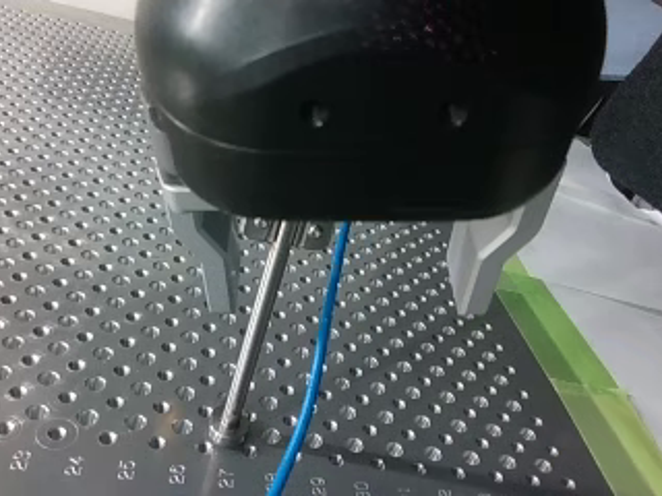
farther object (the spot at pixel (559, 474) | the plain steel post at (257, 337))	The spot at pixel (559, 474).
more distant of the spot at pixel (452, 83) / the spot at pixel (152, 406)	The spot at pixel (152, 406).
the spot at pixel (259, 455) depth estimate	27.0 centimetres.
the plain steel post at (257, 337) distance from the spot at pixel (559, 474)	17.6 centimetres.
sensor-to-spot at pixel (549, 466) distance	31.9 centimetres.
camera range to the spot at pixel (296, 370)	32.3 centimetres.
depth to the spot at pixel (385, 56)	7.9 centimetres.
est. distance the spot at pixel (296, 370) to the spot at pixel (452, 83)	25.8 centimetres.
